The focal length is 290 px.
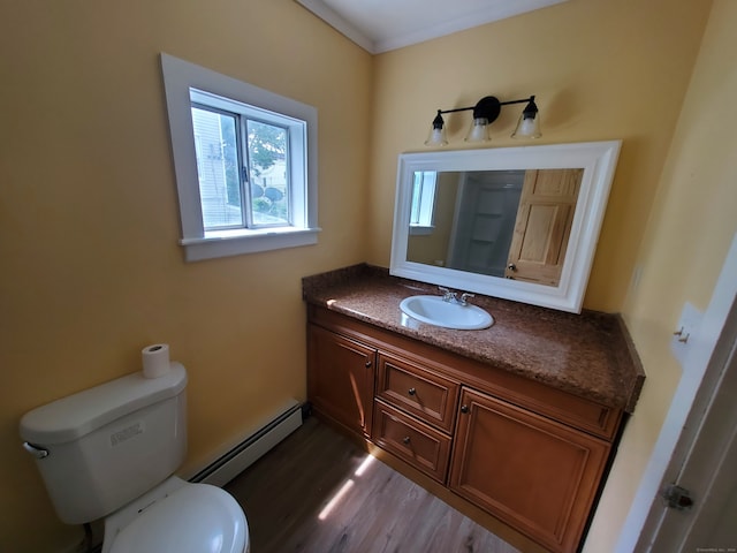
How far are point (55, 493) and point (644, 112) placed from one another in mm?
2414

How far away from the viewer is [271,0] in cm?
121

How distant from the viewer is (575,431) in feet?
3.26

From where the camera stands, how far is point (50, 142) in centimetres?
80

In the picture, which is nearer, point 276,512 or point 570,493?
point 570,493

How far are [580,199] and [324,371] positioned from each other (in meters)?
1.59

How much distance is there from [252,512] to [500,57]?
7.94 ft

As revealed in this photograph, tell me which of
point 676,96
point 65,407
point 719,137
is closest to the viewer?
point 719,137

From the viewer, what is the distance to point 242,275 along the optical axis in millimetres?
1338

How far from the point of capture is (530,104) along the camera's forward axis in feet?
4.16

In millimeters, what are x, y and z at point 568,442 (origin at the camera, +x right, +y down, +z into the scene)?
(709, 591, 1013)

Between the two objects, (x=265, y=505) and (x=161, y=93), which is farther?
(x=265, y=505)

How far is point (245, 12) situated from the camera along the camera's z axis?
3.75 ft

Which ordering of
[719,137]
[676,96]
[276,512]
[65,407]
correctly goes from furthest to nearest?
[276,512]
[676,96]
[65,407]
[719,137]

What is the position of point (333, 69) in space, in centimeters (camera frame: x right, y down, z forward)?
(-19, -111, 153)

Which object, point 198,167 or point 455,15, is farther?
point 455,15

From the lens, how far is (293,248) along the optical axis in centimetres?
154

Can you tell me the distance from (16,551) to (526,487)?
177 centimetres

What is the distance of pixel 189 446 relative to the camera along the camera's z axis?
1312mm

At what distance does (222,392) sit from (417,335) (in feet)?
3.21

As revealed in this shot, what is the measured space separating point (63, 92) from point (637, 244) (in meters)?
2.08

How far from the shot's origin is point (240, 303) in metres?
1.36

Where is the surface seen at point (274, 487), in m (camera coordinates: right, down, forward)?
(-0.46, 1.05, 1.41)
